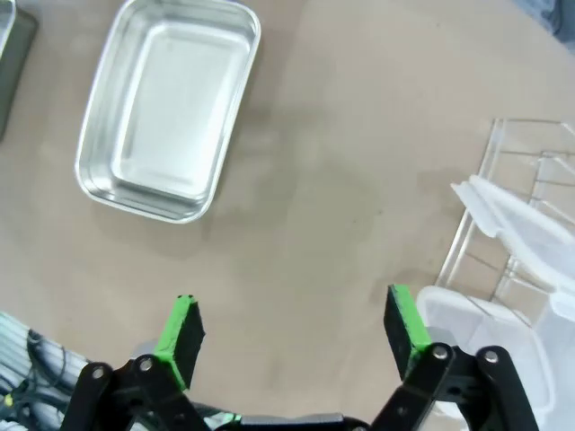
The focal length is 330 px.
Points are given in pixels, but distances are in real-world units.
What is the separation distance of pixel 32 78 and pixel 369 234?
16.18 inches

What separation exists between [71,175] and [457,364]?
359 mm

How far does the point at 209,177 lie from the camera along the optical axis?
293 millimetres

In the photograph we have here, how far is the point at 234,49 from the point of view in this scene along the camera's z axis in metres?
0.269

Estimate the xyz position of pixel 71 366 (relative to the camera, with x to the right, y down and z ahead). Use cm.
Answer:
(-42.7, 28.4, 50.2)

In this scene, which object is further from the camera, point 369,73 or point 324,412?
point 324,412

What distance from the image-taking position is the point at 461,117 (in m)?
0.292

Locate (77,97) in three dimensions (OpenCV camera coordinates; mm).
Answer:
(-216, -129, 271)

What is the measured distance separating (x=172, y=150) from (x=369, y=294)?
0.801 ft

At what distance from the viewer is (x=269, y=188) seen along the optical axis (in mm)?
302

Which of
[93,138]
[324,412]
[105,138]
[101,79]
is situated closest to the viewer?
[101,79]

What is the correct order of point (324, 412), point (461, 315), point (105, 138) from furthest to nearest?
point (324, 412), point (461, 315), point (105, 138)

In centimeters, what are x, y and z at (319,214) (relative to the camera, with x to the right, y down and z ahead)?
(3.0, -0.8, 30.9)

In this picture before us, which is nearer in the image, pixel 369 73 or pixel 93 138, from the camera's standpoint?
pixel 93 138

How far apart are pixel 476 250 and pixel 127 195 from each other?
0.377 metres

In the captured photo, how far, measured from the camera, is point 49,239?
0.304m

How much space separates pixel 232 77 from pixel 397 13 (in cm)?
17.7

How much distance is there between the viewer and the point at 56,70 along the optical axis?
26.2 cm

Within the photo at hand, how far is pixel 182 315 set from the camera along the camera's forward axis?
0.118 metres

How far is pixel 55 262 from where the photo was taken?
31.0cm

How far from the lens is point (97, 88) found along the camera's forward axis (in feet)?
0.734

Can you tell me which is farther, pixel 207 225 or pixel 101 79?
pixel 207 225

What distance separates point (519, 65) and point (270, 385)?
18.80 inches
